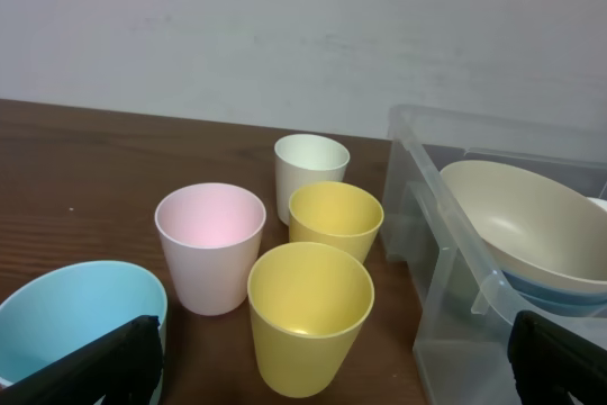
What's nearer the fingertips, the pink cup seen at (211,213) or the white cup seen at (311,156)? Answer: Considering the pink cup seen at (211,213) and the white cup seen at (311,156), the one nearest the gripper tips turns out to be the pink cup.
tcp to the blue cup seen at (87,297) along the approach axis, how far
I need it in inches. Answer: The remaining forward travel before the fingers are even with the blue cup seen at (87,297) is 3.6 inches.
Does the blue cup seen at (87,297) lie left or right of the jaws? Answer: To line up with the blue cup seen at (87,297), the gripper must shift left.
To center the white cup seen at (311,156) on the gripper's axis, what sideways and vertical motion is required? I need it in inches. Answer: The alignment correction needed for the white cup seen at (311,156) in the tool frame is 0.7 inches to the left and 2.2 inches down.
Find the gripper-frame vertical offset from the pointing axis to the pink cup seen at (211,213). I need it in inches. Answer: In gripper coordinates, the vertical correction needed to align with the pink cup seen at (211,213) is 2.5 inches down.
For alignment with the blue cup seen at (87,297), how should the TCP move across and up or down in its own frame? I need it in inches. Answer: To center the blue cup seen at (87,297) on the tool axis, the gripper moves 5.5 inches to the left and 2.7 inches down.
